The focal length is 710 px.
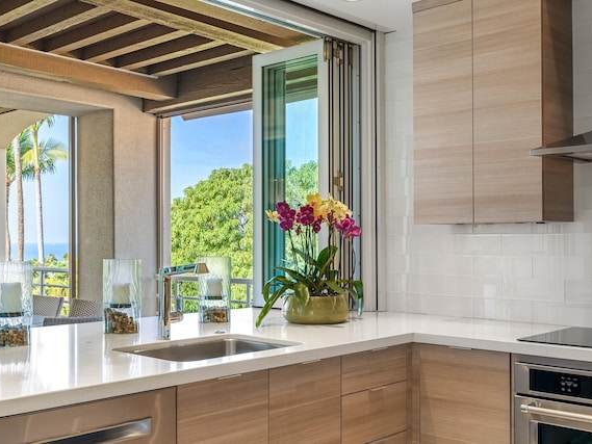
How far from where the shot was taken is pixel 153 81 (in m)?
6.04

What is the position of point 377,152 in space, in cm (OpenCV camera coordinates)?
(41, -35, 357)

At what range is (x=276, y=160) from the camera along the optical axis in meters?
3.69

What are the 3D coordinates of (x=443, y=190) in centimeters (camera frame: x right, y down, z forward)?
(63, -13, 305)

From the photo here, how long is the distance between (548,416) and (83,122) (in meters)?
5.25

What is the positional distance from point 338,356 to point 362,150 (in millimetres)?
1427

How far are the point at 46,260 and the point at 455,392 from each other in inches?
262

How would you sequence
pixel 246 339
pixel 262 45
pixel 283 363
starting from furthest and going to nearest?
pixel 262 45
pixel 246 339
pixel 283 363

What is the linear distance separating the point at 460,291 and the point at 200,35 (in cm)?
258

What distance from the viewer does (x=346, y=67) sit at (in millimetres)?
3573

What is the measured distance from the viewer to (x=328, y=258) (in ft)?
9.77

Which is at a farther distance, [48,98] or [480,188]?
[48,98]

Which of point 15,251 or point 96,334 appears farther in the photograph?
point 15,251

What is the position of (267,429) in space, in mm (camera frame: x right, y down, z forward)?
(-84, 625, 2142)

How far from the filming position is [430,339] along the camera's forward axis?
8.83 ft

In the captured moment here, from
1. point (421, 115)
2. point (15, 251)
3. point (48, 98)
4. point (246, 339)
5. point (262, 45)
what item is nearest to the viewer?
point (246, 339)

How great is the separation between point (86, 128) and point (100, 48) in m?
1.32

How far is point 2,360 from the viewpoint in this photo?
1987mm

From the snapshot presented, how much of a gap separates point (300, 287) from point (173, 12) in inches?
80.4

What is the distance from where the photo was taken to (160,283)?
2.48m

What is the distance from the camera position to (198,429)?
6.34 feet

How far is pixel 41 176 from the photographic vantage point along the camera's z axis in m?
8.52

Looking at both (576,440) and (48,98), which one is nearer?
(576,440)
